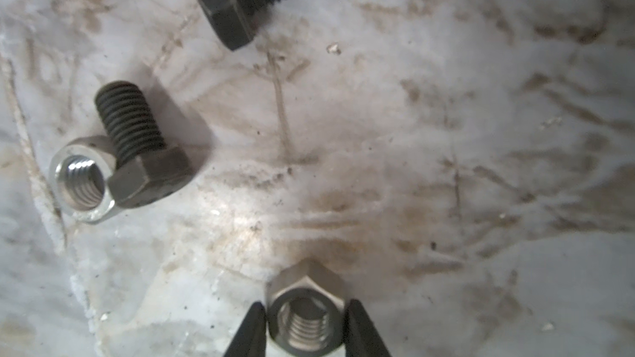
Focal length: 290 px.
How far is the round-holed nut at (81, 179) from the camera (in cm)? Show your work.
Actual size ≈ 2.5 cm
Edges: (80, 138), (84, 222)
Size in the image = √((84 − 80)² + (222 − 138)²) = 84 px
Depth = focal length × actual size / size in the image = 290 × 2.5 / 84 = 8.6 cm
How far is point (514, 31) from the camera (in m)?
0.078
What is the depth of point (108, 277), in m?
0.108
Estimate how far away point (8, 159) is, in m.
0.107
